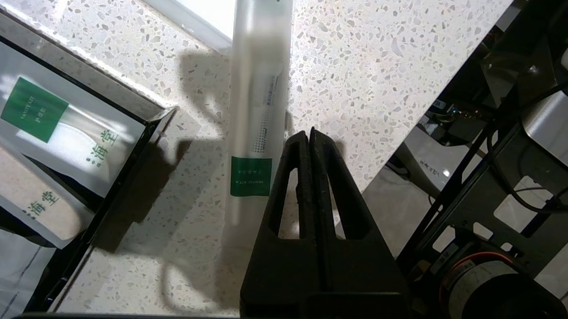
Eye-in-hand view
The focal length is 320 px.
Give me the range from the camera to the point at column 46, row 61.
0.185 meters
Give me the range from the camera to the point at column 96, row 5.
0.190 meters
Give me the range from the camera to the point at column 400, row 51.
0.215 meters
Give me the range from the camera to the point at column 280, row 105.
0.211 meters
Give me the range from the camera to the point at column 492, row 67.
0.435 meters
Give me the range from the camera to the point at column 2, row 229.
0.208 meters
